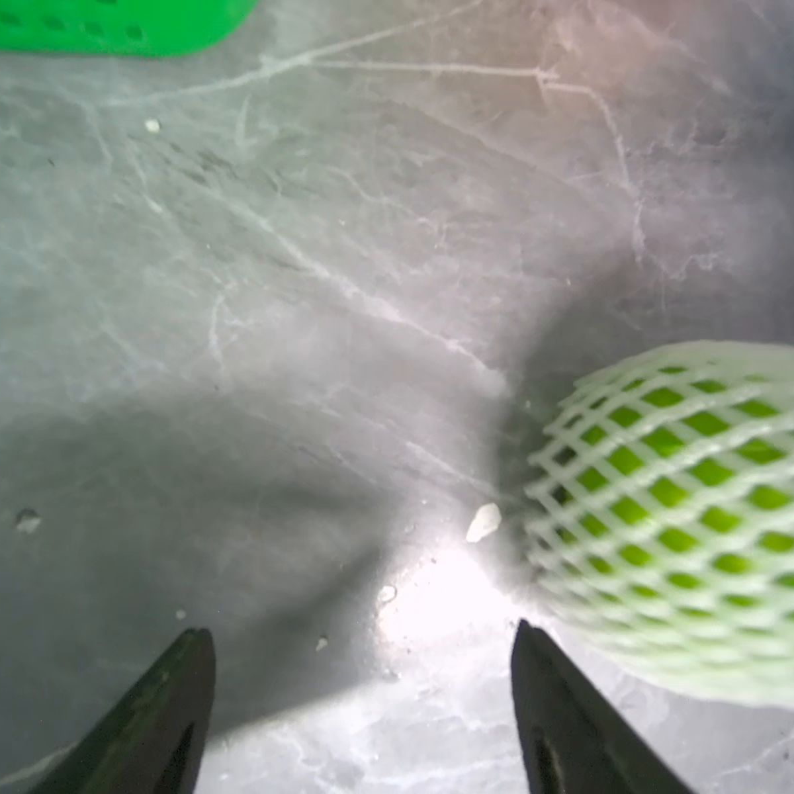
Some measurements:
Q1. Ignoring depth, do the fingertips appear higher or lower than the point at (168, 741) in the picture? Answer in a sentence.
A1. In the picture, the fingertips appear higher than the point at (168, 741).

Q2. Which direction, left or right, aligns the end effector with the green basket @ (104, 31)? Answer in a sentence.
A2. Aligning the TCP with the green basket @ (104, 31) requires a shift to the left.

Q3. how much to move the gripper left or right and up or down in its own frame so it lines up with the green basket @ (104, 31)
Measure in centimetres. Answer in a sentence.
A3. In the end effector's frame, pointing the fingers straight at the green basket @ (104, 31) calls for a shift of 6.0 cm to the left and 11.2 cm up.

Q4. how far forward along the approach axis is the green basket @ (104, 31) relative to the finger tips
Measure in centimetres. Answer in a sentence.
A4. The green basket @ (104, 31) lies ahead of the gripper tips, along the gripper axis, by 6.2 cm.

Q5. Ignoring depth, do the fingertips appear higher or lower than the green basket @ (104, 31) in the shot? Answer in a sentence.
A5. In the shot, the fingertips appear lower than the green basket @ (104, 31).

